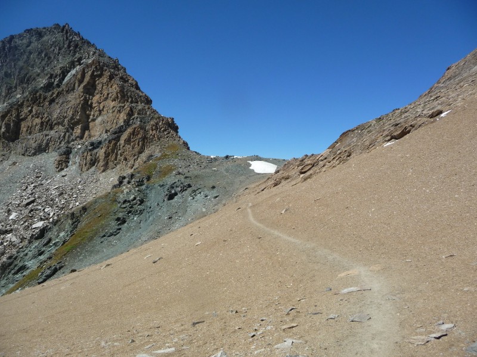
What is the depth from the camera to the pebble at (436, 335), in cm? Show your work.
Opposite edges: (428, 337), (447, 332)
Physical size parallel to the image plane ≈ 40.9 cm
Apparent size = √((447 − 428)² + (337 − 332)²) = 20 px
Focal length ≈ 350 px
Depth = focal length × physical size / apparent size = 350 × 40.9 / 20 = 715.8 cm
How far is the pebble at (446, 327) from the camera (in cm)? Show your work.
Opposite edges: (437, 325), (455, 326)
Physical size parallel to the image plane ≈ 39.7 cm
Apparent size = √((455 − 437)² + (326 − 325)²) = 18 px
Depth = focal length × physical size / apparent size = 350 × 39.7 / 18 = 771.9 cm
